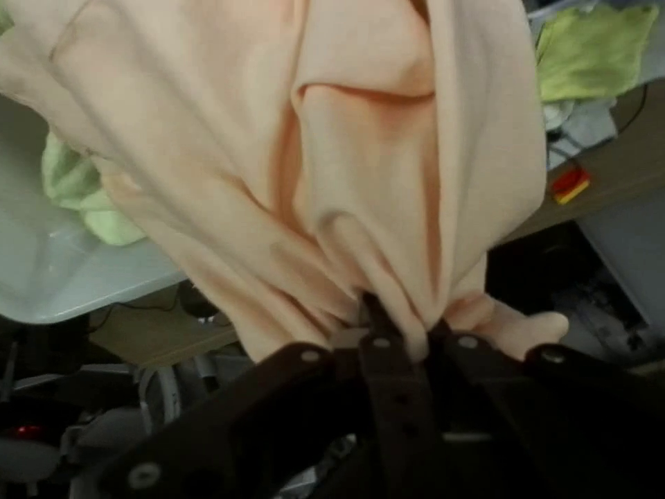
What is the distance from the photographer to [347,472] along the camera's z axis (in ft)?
0.288

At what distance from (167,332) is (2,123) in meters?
0.974

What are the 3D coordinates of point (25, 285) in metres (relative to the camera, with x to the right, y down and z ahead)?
(-0.297, 0.035, 0.476)

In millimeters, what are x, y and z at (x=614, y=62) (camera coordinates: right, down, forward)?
(403, -268, 757)

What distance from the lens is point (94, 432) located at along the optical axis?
231.0 cm

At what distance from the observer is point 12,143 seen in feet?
1.386

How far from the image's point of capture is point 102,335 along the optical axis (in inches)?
49.93

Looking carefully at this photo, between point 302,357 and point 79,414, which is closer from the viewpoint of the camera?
point 302,357

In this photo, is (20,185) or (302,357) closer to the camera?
(302,357)

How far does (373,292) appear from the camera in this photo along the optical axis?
5.54 inches

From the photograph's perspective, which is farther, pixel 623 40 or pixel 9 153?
pixel 623 40

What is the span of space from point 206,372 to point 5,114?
1865 mm

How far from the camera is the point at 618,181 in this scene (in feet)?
3.566

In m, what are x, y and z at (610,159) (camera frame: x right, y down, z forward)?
(0.543, -0.177, 1.030)

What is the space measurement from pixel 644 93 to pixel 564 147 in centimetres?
14.8

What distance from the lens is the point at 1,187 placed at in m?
0.448

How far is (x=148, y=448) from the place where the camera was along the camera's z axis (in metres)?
0.089

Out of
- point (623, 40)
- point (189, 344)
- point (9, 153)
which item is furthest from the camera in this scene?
point (189, 344)

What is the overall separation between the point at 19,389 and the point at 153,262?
2.666 m

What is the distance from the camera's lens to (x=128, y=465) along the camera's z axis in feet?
0.276

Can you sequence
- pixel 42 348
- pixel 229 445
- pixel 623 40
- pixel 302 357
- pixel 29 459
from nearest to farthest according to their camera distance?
pixel 229 445 < pixel 302 357 < pixel 623 40 < pixel 42 348 < pixel 29 459

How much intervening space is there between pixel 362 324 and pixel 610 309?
8.908 feet

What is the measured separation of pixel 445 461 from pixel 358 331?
6.8 centimetres
